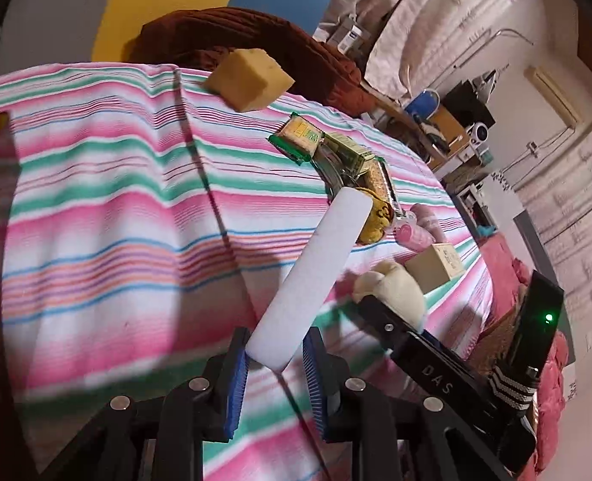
- Along the viewing direction, how far away is the spot at (248, 121) (centimetres)? Number only.
= 30.7
- Out of the counter at (111, 222) and the white foam block at (312, 273), which is closer in?
= white foam block
- depth from camera for the spot at (296, 219)
Report lengths in centimetres. Number only.
= 25.0
